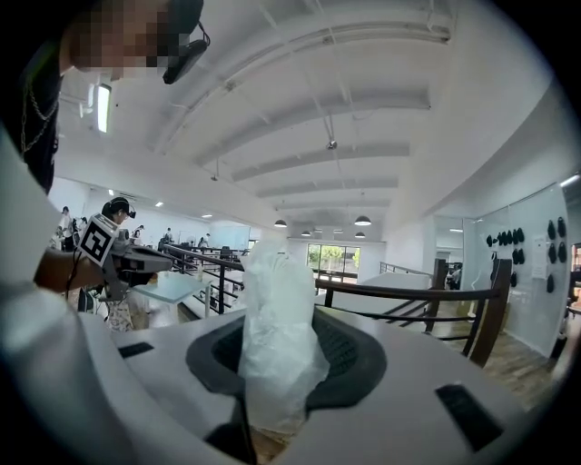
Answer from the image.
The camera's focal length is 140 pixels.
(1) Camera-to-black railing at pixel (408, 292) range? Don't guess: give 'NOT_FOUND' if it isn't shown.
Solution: 0.78m
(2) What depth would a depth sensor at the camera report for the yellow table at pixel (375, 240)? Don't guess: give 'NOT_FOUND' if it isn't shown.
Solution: NOT_FOUND
